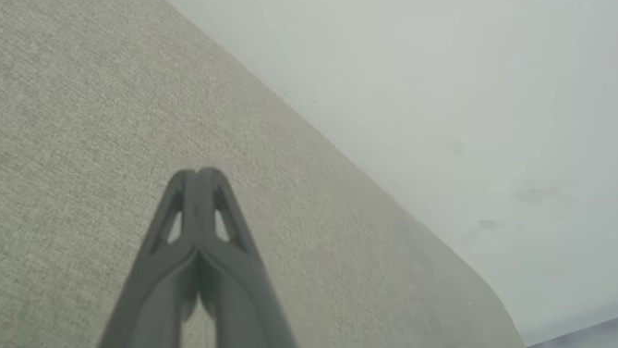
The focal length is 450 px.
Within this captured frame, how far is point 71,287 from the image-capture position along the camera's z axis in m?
0.17

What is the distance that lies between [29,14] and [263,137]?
201 millimetres

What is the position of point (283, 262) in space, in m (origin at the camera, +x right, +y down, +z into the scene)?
(-0.018, 0.056, 0.296)

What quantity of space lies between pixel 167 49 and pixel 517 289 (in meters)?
0.97

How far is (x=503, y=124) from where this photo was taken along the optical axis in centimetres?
76.5

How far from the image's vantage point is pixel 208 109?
328mm

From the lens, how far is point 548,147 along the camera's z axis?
80.7cm

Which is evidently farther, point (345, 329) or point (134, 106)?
point (345, 329)

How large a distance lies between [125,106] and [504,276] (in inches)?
37.92

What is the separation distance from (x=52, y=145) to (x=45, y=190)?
26 mm

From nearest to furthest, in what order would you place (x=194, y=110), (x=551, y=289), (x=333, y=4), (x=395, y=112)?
(x=194, y=110) → (x=333, y=4) → (x=395, y=112) → (x=551, y=289)

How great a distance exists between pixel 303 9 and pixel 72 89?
0.43m

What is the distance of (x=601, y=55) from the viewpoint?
2.297 feet

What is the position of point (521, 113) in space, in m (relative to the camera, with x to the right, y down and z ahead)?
(0.313, -0.093, 0.754)

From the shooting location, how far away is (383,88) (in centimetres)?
69.3

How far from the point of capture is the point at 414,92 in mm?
704

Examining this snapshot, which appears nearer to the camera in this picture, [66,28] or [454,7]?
[66,28]

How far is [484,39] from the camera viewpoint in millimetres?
659

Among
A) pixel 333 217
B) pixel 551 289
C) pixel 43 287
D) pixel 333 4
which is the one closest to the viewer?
pixel 43 287

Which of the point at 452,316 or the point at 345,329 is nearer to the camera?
the point at 345,329

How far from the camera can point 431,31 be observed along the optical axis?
0.64 m

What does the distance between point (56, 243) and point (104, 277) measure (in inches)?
0.99

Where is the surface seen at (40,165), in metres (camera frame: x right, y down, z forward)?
(-0.119, -0.004, 0.184)
